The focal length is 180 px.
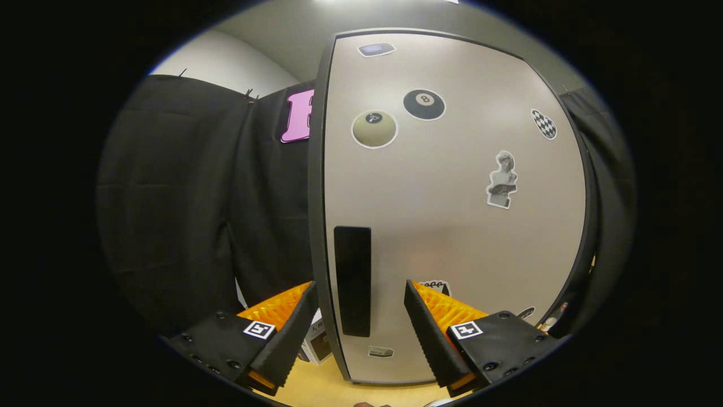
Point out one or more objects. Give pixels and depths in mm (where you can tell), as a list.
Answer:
- small white box [317, 342]
- wooden floor [322, 387]
- shoe cabinet door [452, 226]: 160 mm
- black vertical handle [353, 280]

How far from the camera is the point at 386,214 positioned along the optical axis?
6.64 inches

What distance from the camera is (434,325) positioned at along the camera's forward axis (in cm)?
7.7

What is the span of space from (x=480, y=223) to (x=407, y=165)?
0.096m

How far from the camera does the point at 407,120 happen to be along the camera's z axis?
0.521 feet

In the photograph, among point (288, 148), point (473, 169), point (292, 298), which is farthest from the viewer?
point (288, 148)

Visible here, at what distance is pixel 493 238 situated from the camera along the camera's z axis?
15.4cm

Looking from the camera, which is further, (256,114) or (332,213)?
(256,114)

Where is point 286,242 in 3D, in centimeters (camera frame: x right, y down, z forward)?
(-28.6, 12.9, 61.4)

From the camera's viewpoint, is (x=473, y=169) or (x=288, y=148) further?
(x=288, y=148)

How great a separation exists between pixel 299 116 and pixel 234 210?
524 mm

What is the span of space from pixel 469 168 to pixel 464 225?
2.47 inches

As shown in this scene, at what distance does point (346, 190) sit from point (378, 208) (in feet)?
0.117

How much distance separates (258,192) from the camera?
0.633 meters

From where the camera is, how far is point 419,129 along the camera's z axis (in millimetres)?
158

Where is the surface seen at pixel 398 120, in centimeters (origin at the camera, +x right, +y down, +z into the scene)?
(3.2, -10.2, 16.0)

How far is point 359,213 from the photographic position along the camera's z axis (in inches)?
6.77

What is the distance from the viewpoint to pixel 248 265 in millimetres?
633
